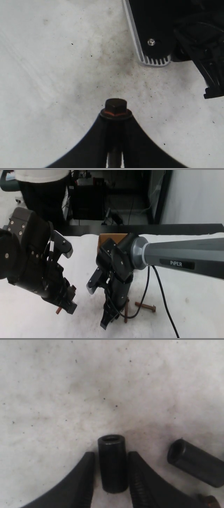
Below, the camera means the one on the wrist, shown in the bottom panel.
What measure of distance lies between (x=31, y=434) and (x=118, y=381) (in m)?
0.069

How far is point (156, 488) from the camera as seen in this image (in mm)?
73

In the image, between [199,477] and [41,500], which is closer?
[41,500]

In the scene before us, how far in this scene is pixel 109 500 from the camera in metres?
0.127

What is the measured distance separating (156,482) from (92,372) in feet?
0.240

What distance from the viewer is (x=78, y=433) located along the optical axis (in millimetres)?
117

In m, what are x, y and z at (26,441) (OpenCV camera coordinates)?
(-0.060, 0.018, 0.119)

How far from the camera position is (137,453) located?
11.0 cm

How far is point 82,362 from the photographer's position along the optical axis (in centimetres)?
10.8

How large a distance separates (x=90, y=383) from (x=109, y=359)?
19 mm

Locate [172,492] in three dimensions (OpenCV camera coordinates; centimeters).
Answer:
(2.4, 3.1, 7.0)

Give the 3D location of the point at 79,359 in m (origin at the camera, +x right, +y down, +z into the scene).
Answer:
(-0.021, -0.035, 0.108)

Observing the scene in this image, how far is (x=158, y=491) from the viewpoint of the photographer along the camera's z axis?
7.1cm

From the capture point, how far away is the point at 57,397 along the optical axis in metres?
0.112

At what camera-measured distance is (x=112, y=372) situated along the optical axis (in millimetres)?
109

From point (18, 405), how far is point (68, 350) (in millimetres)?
49

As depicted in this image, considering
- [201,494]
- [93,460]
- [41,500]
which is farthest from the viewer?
[201,494]

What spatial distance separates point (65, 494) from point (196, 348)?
0.107m

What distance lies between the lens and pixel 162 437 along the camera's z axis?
11.6cm

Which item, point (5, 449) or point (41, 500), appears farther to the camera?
point (5, 449)

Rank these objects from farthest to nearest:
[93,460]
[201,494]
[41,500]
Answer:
[201,494], [93,460], [41,500]

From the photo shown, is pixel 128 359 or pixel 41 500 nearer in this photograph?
pixel 41 500

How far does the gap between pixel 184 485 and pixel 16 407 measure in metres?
0.128
